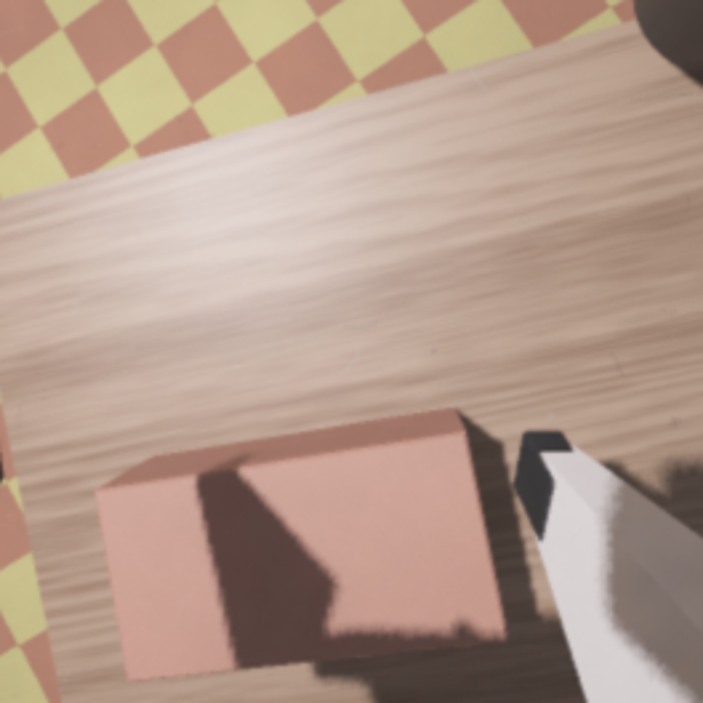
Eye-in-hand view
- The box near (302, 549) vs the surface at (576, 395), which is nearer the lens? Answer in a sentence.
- The box near (302, 549) is nearer.
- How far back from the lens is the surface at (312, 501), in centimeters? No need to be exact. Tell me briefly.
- Roughly 21 cm.
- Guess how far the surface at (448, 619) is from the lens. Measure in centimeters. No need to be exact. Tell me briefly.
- Roughly 21 cm.
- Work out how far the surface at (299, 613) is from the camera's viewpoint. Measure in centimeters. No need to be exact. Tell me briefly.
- 21 cm from the camera.
